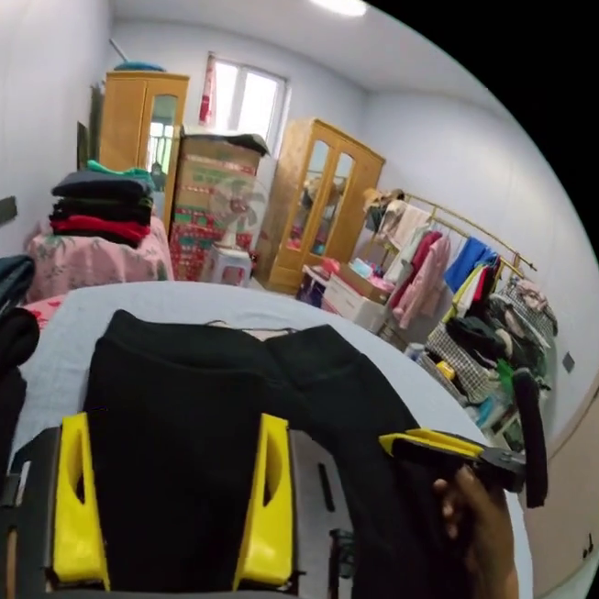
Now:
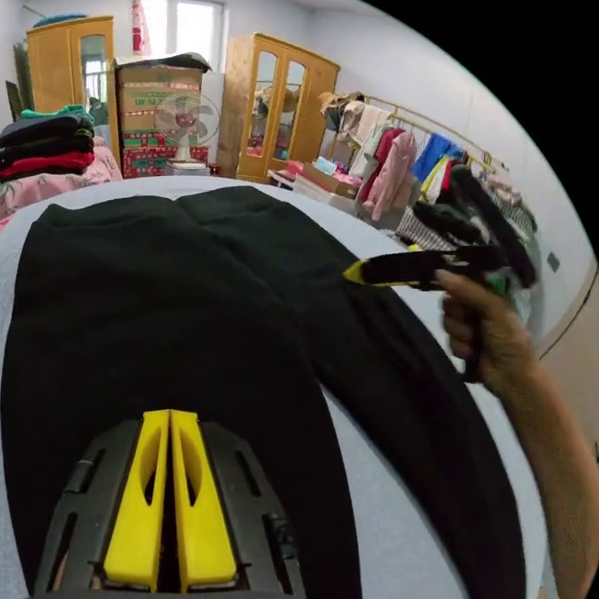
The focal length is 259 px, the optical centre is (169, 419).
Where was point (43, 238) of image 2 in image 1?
[113, 367]
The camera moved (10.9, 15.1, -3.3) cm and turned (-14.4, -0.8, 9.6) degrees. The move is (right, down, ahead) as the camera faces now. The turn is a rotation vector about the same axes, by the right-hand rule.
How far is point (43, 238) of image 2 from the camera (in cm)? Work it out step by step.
Match in image 1: (113, 367)
Lens distortion: too large to triangulate
Estimated depth ~ 29.4 cm
